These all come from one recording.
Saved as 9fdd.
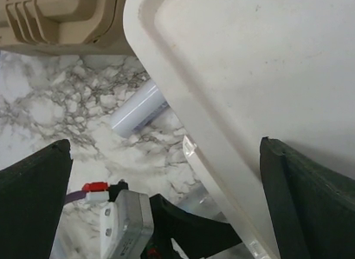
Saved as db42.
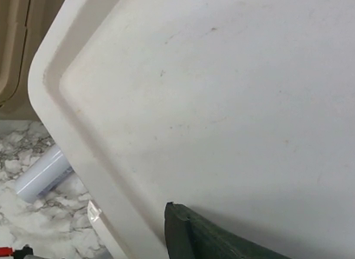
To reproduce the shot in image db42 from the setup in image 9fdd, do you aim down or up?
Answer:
Up
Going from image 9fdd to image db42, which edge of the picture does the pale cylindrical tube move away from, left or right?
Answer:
Right
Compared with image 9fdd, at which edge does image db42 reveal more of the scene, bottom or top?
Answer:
Top
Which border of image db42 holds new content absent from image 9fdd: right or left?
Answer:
Right
